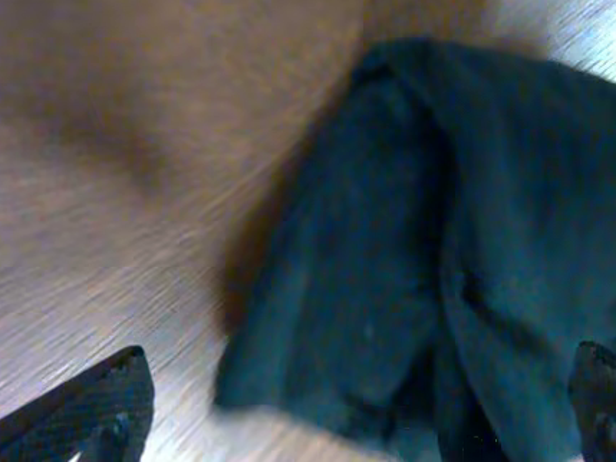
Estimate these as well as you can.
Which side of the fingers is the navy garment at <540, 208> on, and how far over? For the navy garment at <540, 208>: 0.055 m to the right.
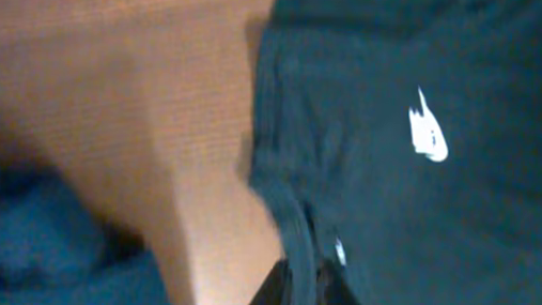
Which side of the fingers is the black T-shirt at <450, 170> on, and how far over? For the black T-shirt at <450, 170>: 0.110 m to the right.
